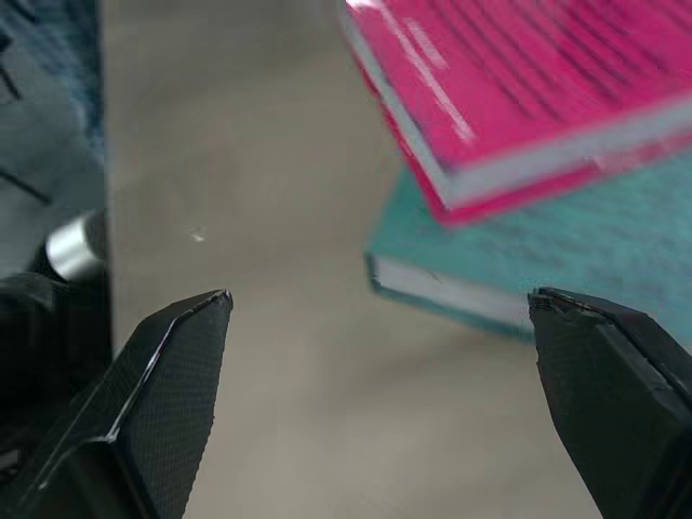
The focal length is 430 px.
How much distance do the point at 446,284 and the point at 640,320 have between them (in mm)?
78

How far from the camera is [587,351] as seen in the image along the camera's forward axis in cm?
7.5

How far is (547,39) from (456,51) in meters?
0.033

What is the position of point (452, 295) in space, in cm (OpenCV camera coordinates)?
(4.0, 1.3, 15.1)

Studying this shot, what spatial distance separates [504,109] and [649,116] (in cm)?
4.6

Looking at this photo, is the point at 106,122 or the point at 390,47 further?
the point at 106,122

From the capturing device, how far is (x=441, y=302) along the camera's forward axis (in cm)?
15.7

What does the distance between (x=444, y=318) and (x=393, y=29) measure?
0.119m

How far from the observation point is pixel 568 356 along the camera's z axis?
8.2 cm

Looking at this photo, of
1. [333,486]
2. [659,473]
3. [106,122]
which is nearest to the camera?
[659,473]

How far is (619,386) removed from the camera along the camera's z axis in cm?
6.6

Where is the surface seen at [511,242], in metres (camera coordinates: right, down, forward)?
(0.057, -0.005, 0.141)

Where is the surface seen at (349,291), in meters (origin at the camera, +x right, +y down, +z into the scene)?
(0.003, 0.012, 0.165)

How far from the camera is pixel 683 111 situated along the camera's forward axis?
139mm

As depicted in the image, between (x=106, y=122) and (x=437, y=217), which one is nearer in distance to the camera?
(x=437, y=217)

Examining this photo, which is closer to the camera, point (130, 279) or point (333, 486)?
point (333, 486)

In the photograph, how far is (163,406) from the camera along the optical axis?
2.59 inches

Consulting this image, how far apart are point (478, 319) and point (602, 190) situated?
6.0 centimetres

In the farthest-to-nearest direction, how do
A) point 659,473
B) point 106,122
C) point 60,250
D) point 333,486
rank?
1. point 60,250
2. point 106,122
3. point 333,486
4. point 659,473

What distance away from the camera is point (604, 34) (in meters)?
0.152

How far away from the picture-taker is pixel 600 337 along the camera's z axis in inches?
2.80

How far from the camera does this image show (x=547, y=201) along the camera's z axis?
14.4cm
